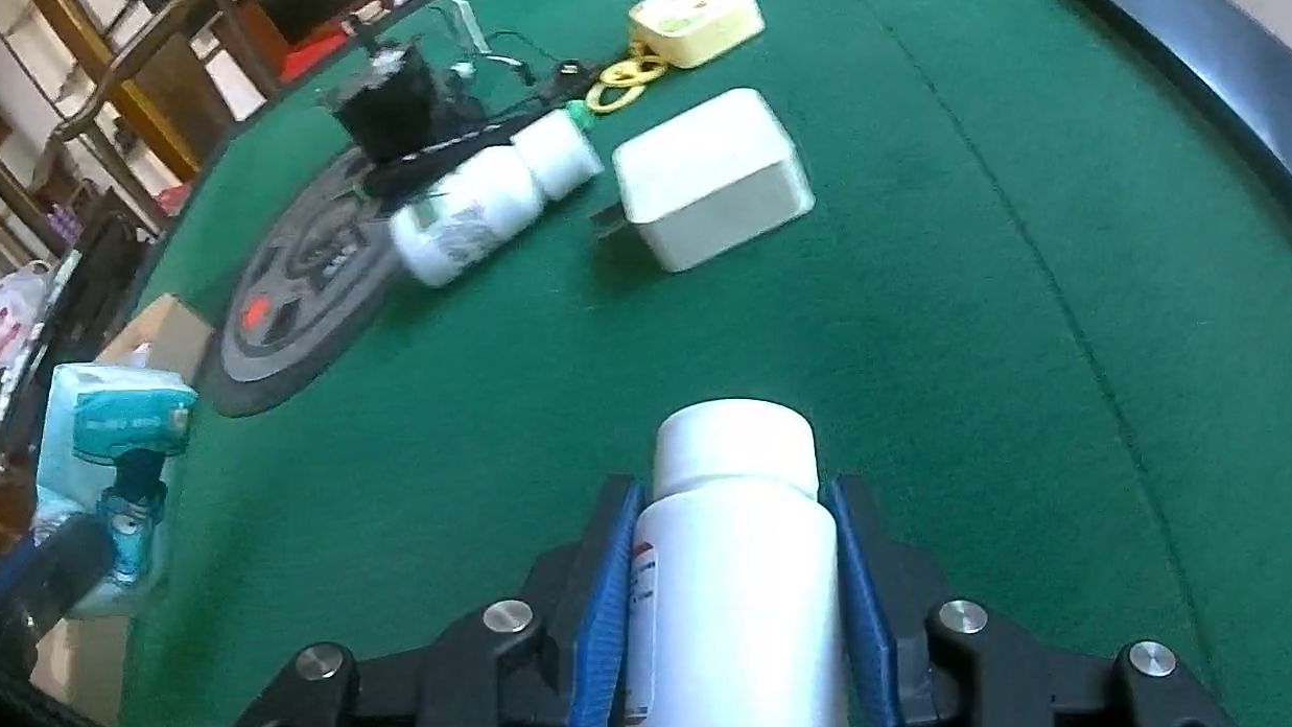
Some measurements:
Cutting a taut straight cable from the camera to each object, which object, the white plastic bottle near <738, 590> or the yellow socket block near <697, 21>, gets the shorter cable?
Answer:
The white plastic bottle
Suppose a sound pulse were emitted from the camera. Which would it hit sooner, the yellow socket block near <697, 21> or the white plastic bottle near <738, 590>?
Answer:
The white plastic bottle
Suppose the image is mirrored top-to-bottom; is the yellow socket block near <697, 21> then positioned higher in it than the white charger?
Answer:
No
